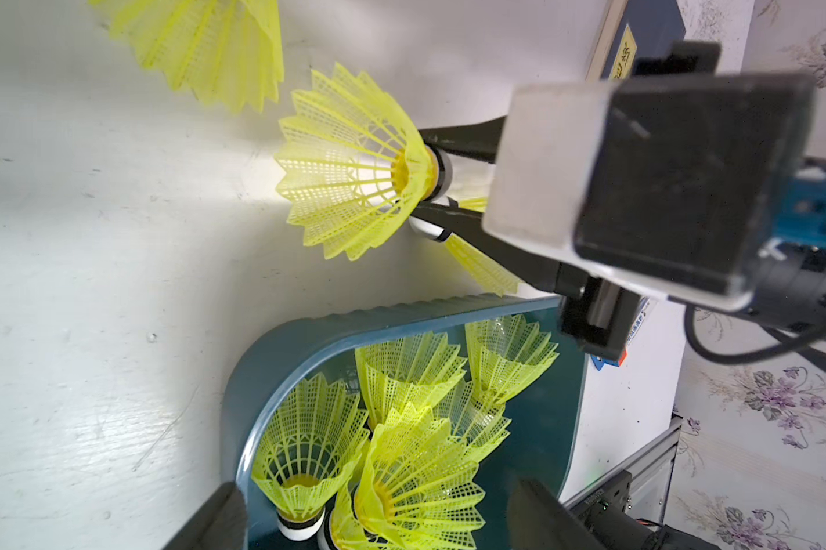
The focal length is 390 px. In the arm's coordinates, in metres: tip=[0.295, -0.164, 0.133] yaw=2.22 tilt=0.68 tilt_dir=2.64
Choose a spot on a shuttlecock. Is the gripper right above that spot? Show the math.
Shuttlecock: at (314, 438)
Spot straight below the gripper: (236, 344)
Gap right in the image ≈ 0.031 m
Gap up in the image ≈ -0.050 m
Image right, in the arm's axes = (cos(yaw), sin(yaw)) = (cos(2.22), sin(2.22)) = (-0.605, 0.797)
Image up, in the arm's axes = (-sin(yaw), cos(yaw)) = (-0.797, -0.605)
Move = gap right × image right + gap up × image up = 0.031 × (-0.605, 0.797) + (-0.050) × (-0.797, -0.605) = (0.021, 0.055) m
Target = tip + move = (0.295, -0.164) + (0.021, 0.055) = (0.316, -0.109) m
Length of the move = √(0.021² + 0.055²) = 0.059 m
Lined up (within 0.02 m)? 0.059 ≥ 0.02, so no
